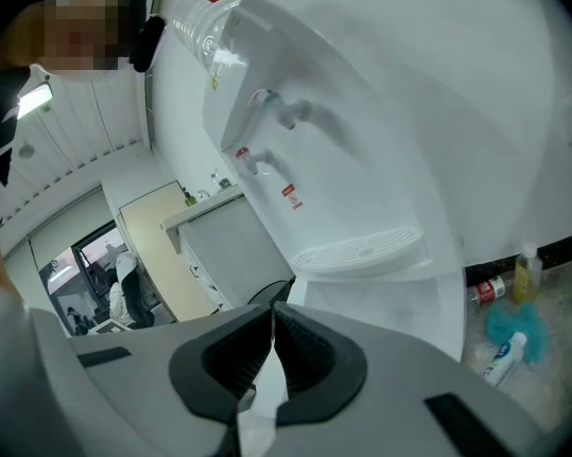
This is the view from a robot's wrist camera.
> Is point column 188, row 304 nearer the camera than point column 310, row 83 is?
No.
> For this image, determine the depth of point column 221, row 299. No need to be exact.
0.73 m.
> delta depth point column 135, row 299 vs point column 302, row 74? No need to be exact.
1.11 m.
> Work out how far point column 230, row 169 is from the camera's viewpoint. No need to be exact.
0.33 m.
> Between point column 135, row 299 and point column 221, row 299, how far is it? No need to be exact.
1.51 m.
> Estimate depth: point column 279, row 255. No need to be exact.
0.91 m.
